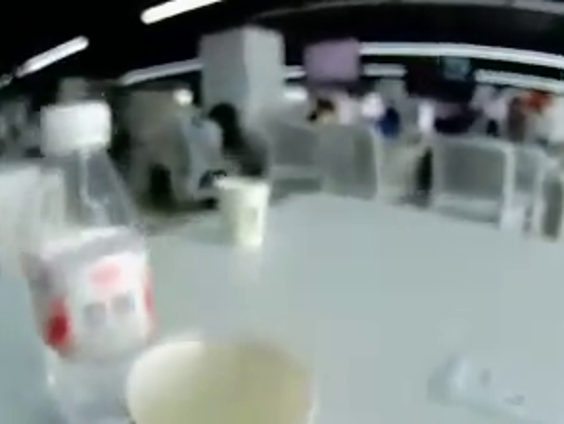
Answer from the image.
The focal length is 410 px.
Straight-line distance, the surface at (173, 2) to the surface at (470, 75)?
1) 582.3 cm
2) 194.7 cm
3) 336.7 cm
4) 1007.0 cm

3

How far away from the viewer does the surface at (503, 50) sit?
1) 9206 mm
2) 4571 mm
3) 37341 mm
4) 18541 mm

2

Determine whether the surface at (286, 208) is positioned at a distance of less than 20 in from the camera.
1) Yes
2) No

2

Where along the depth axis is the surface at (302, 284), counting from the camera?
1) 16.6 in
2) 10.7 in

1

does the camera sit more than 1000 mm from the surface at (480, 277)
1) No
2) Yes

1

